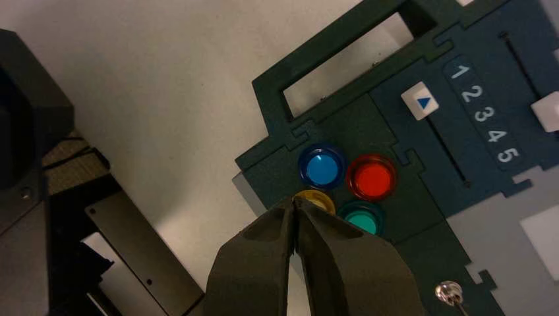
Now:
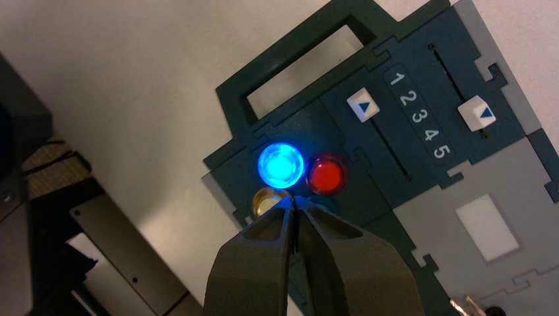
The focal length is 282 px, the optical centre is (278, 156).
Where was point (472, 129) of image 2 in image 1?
[548, 130]
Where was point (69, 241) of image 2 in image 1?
[84, 241]
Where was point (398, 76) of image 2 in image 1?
[461, 68]
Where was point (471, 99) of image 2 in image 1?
[549, 96]
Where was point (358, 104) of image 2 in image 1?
[414, 100]
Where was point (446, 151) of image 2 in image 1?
[513, 154]
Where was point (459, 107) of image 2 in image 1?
[533, 105]
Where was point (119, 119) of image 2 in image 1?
[140, 115]
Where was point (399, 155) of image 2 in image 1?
[457, 158]
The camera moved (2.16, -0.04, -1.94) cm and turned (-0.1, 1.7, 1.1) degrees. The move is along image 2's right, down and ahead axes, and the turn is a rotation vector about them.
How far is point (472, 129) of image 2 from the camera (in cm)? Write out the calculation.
In image 1: (548, 130)
Lens distortion: small
With the camera's turn undone = (548, 130) rotated by (0.1, -1.7, -1.1) degrees = (532, 125)
Disparity in x = 532 - 472 = 60 px
Pixels from centre = 532 - 278 = 254 px
Depth = (focal length * move right - pixels from centre * move ahead) / disparity = (282 * 2.16 - 254 * (-1.94)) / 60 = (609.12 - (-492.76)) / 60 = 1101.88 / 60 = 18.4 cm
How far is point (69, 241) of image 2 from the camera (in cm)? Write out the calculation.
In image 1: (84, 241)
Lens distortion: small
With the camera's turn undone = (84, 241) rotated by (0.1, -1.7, -1.1) degrees = (73, 246)
Disparity in y = 246 - 241 = 5 px, too small to triangulate
Depth by eye: about 42.0 cm
